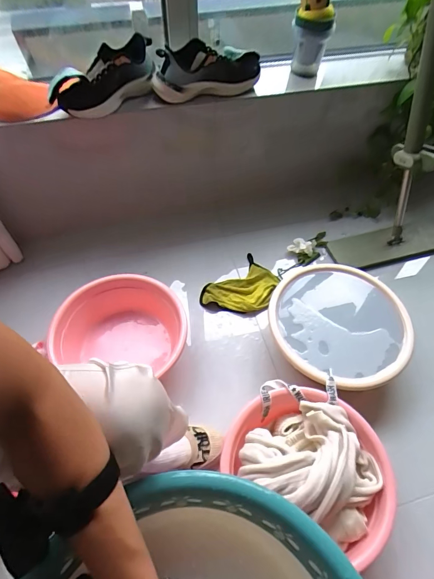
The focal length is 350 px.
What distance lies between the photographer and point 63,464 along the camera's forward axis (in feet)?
0.893

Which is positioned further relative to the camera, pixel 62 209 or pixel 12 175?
pixel 62 209

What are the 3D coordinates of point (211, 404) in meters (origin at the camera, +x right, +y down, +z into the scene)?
(-0.013, 0.287, 0.877)

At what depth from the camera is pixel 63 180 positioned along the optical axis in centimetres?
99.6

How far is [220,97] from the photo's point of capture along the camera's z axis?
0.911 meters

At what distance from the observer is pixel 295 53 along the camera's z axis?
1.016 metres

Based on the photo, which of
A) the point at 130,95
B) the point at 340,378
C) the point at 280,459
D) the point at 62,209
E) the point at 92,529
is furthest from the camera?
the point at 62,209

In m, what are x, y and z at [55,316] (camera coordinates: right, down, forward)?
(-0.392, 0.065, 0.851)

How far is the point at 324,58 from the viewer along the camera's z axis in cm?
101.1

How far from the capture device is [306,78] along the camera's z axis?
1.020 meters

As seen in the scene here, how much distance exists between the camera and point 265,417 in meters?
0.738

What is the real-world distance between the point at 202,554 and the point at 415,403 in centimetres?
63.0

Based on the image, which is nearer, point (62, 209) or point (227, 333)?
point (227, 333)

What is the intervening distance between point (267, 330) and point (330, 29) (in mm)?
843

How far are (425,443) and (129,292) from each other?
0.776 meters

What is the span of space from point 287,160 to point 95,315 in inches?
37.99

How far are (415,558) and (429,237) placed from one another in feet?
2.871

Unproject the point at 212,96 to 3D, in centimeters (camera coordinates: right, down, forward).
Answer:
(-1.1, -50.2, 91.0)

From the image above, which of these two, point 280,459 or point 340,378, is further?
point 340,378

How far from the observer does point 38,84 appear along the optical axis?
2.632ft

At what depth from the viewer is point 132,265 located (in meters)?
1.234

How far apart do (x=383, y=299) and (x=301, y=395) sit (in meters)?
0.336

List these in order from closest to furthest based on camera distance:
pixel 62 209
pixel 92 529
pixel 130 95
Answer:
1. pixel 92 529
2. pixel 130 95
3. pixel 62 209
